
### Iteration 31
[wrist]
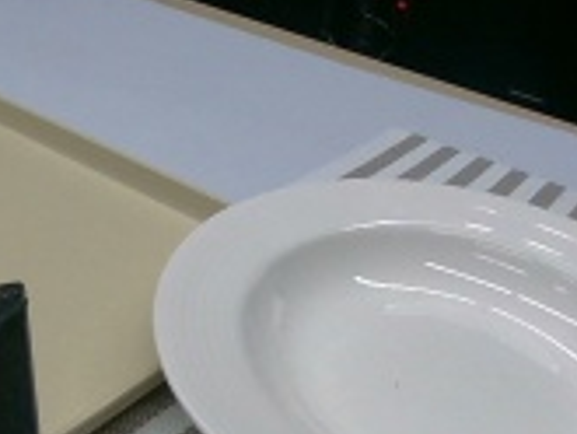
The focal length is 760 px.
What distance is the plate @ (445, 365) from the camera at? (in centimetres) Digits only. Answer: 27.9
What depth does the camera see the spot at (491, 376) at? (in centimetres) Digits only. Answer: 27.7
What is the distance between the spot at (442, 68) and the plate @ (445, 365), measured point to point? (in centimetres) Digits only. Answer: 186.1

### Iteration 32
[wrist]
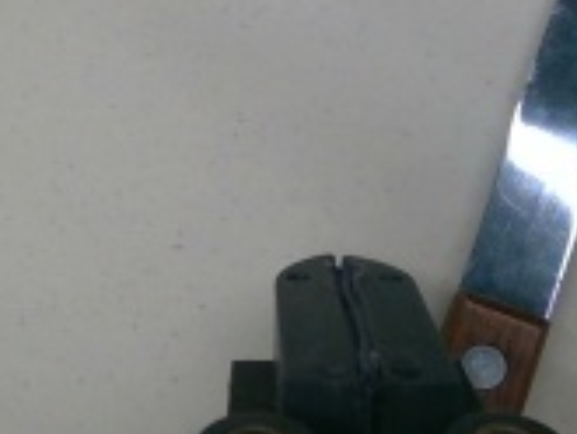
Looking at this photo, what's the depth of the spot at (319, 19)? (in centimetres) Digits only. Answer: 12.6
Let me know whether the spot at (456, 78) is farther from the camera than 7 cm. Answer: Yes.
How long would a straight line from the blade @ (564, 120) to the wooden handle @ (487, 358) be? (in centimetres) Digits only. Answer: 4.2

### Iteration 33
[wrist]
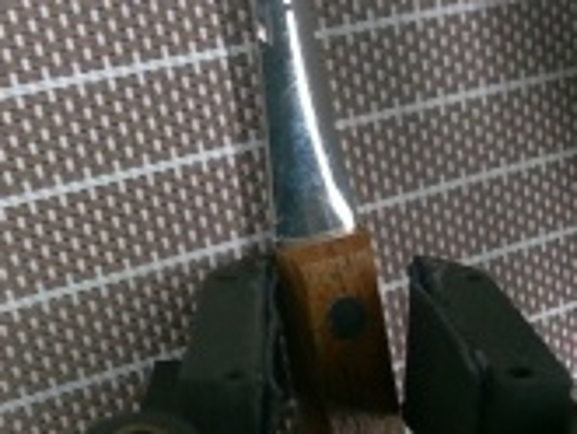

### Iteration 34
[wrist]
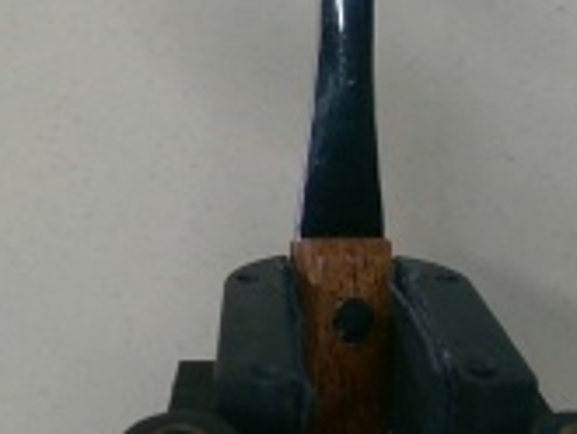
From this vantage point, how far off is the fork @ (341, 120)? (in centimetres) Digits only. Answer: 9.2
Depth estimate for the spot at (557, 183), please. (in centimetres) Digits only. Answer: 13.3
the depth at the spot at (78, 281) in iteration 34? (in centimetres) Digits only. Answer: 14.6
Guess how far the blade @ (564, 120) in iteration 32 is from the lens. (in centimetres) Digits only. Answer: 11.6
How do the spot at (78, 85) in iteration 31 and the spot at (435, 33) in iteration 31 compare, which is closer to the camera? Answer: spot at (78, 85) in iteration 31
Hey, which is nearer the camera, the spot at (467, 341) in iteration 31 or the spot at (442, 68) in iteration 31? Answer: spot at (467, 341) in iteration 31
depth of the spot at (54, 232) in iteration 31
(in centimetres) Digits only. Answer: 33.8
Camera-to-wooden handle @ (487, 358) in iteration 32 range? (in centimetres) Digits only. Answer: 9.4
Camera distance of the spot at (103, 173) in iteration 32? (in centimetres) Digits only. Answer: 12.5
